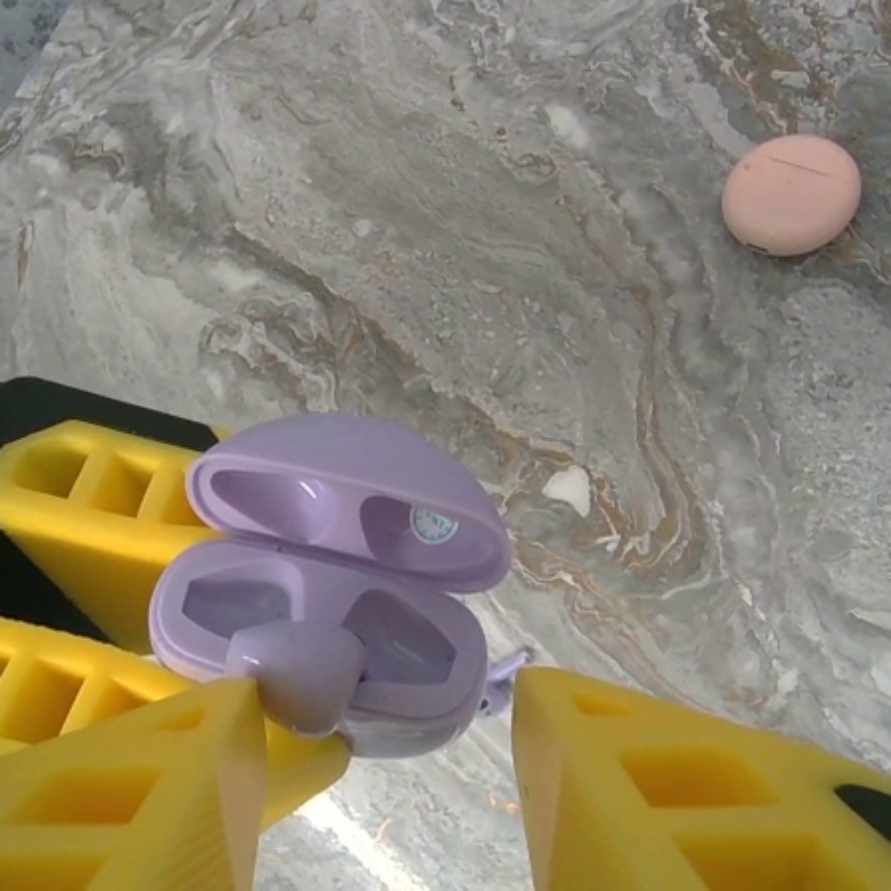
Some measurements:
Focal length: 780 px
To be aimed dead at the salmon-pink disc at x=790, y=193, I should move in my camera view up.
For the fingertips to be even with the salmon-pink disc at x=790, y=193, the arm must advance twenty-four centimetres.
Lining my fingers up with the salmon-pink disc at x=790, y=193 takes a sideways move of sixteen centimetres to the right.
